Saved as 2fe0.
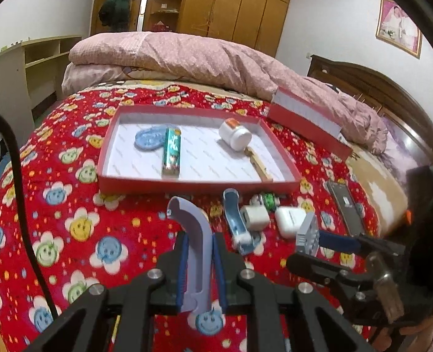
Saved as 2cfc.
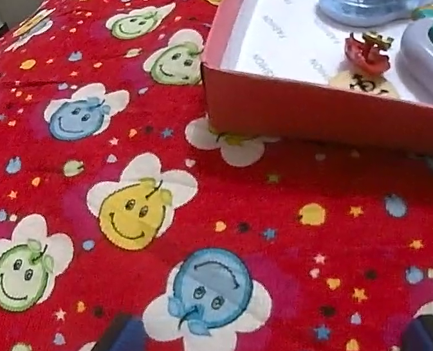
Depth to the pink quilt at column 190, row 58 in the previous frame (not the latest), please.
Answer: The pink quilt at column 190, row 58 in the previous frame (not the latest) appears at a camera distance of 65.5 cm.
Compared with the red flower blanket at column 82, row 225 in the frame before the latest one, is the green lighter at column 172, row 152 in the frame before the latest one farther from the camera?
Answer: Yes
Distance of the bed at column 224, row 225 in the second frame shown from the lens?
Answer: The distance between the lens and the bed at column 224, row 225 in the second frame shown is 13.4 cm.
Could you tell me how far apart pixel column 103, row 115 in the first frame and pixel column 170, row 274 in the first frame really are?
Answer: The Euclidean distance from pixel column 103, row 115 in the first frame to pixel column 170, row 274 in the first frame measures 36.8 cm.
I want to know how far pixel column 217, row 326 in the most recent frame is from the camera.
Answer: Pixel column 217, row 326 in the most recent frame is at a depth of 11.5 cm.
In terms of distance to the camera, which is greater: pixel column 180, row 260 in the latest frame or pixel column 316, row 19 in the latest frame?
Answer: Between pixel column 316, row 19 in the latest frame and pixel column 180, row 260 in the latest frame, the one that lies farther from the camera is pixel column 316, row 19 in the latest frame.
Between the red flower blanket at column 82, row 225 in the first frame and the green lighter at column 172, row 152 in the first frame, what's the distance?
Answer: The straight-line distance between the red flower blanket at column 82, row 225 in the first frame and the green lighter at column 172, row 152 in the first frame is 14.7 cm.
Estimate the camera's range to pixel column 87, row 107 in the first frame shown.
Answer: Measured from the camera, pixel column 87, row 107 in the first frame shown is 35.2 cm away.
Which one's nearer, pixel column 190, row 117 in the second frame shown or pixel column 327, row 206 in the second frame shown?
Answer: Checking pixel column 190, row 117 in the second frame shown against pixel column 327, row 206 in the second frame shown, the one with less depth is pixel column 327, row 206 in the second frame shown.
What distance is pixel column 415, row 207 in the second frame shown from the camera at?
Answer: Pixel column 415, row 207 in the second frame shown is at a depth of 12.7 cm.
